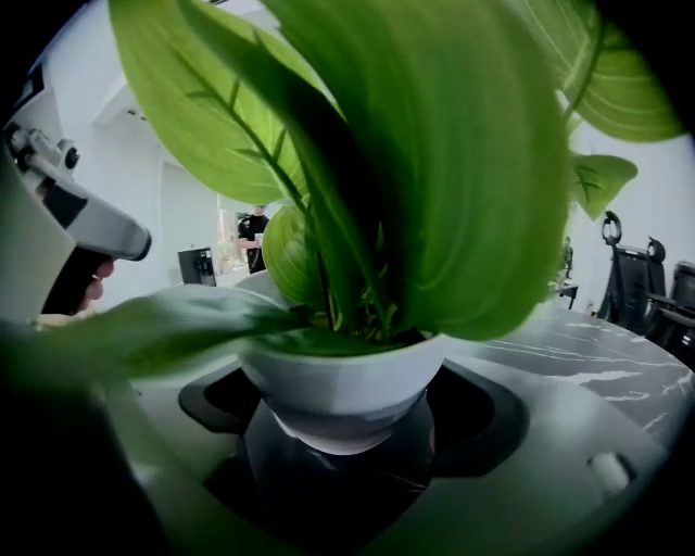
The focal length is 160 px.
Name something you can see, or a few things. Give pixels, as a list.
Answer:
- white pot [342,381]

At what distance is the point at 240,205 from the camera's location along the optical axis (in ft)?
13.41
